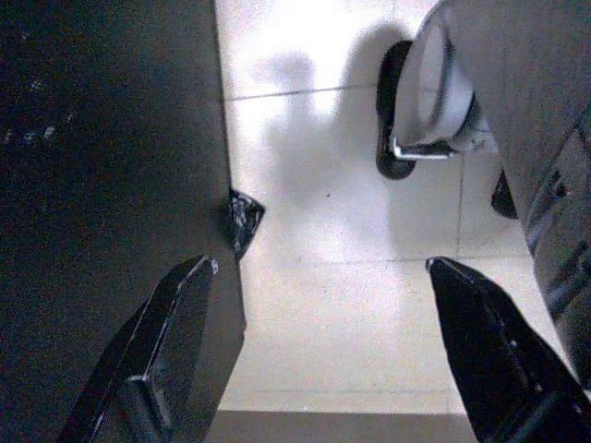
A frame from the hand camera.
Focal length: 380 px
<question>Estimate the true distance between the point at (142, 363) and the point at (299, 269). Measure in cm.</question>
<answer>62.3</answer>
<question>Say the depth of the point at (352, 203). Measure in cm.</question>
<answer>63.1</answer>
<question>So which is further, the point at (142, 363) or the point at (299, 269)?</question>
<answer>point at (299, 269)</answer>
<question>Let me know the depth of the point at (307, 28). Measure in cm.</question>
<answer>54.5</answer>
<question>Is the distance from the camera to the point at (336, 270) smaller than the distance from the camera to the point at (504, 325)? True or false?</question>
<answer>False.</answer>
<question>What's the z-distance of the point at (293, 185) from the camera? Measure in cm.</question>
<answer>63.1</answer>
